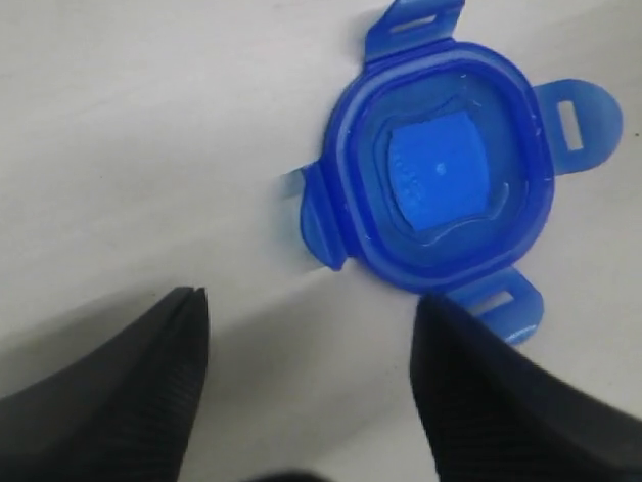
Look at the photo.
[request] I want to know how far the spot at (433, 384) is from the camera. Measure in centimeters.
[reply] 10.6cm
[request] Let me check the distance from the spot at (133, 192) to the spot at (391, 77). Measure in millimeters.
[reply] 83mm
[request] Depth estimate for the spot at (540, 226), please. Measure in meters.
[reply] 0.168m
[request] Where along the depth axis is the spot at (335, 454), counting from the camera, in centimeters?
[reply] 17.0cm
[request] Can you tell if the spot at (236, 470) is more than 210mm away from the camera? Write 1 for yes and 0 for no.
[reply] 0
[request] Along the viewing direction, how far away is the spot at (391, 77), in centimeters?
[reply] 15.1cm
